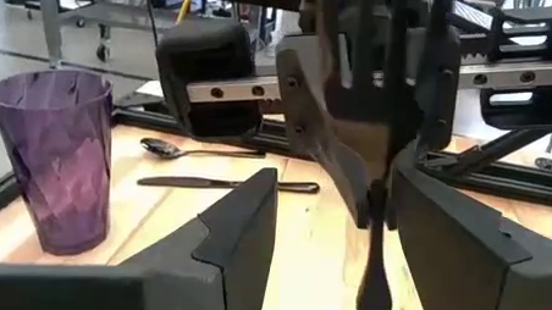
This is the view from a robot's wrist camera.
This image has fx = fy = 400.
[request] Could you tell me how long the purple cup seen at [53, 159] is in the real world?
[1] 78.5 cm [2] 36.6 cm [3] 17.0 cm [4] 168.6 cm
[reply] [3] 17.0 cm
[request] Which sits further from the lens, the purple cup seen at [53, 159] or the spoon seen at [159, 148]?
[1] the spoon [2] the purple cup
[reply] [1] the spoon
